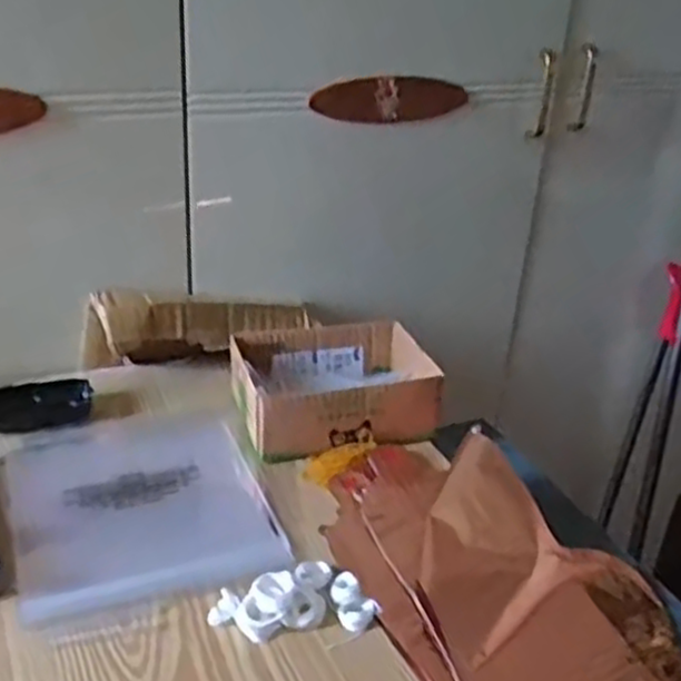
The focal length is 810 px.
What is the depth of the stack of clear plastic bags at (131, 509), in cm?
67.5
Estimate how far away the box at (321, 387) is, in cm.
80.1
